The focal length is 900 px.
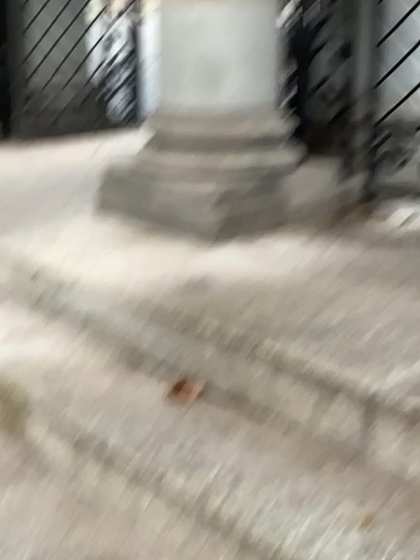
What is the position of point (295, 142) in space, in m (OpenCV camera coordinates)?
(0.28, -0.46, 2.98)

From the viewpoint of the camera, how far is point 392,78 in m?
2.73

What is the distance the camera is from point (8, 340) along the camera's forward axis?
226cm

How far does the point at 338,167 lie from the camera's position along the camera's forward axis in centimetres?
303

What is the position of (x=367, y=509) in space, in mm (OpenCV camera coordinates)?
(258, 376, 1544)

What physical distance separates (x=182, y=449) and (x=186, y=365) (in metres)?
0.31

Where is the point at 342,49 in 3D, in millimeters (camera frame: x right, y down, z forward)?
(450, -785, 3048)

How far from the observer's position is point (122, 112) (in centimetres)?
480

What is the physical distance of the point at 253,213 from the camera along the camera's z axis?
2678 millimetres

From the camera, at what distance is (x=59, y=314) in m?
2.33

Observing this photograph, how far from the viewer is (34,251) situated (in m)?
2.62

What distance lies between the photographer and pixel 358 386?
5.45 feet

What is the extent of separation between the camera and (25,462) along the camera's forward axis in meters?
1.93
